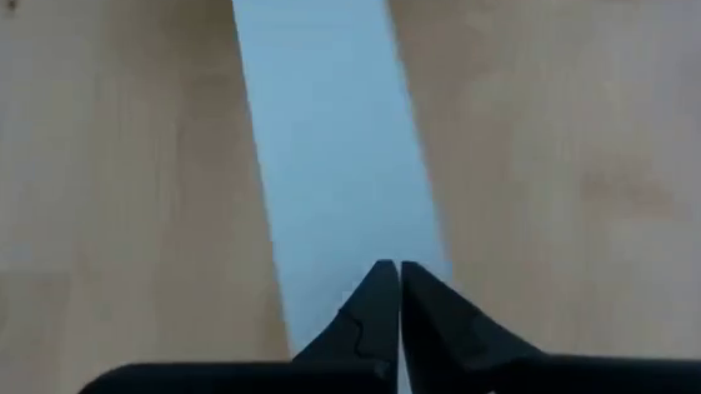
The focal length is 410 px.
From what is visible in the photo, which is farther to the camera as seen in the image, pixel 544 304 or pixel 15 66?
pixel 15 66

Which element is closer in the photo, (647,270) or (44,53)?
(647,270)

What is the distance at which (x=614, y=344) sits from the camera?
15.5cm

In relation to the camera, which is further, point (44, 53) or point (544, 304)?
point (44, 53)

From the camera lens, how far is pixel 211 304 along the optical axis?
172 mm

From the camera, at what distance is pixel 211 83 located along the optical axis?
0.622 feet

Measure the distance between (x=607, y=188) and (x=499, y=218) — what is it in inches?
1.83

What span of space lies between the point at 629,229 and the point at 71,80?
25.5 cm

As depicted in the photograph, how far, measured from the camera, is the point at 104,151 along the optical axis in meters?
0.188

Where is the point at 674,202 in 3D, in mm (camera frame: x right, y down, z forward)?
(132, 2, 163)

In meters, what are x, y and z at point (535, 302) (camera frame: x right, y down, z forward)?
(0.073, 0.042, 0.160)

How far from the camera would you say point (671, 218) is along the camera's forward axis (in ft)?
0.531

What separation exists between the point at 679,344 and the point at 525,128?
103mm

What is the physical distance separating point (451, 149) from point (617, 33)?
90mm

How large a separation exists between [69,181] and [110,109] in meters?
0.038

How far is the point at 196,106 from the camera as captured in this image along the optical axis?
0.188 m

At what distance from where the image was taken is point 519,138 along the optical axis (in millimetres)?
173

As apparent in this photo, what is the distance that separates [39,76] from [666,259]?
0.944ft

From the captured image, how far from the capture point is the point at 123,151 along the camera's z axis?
187 millimetres

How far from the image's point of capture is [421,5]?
0.188 meters

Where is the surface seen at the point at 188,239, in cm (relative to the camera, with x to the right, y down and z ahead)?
(-7.0, 1.8, 17.7)
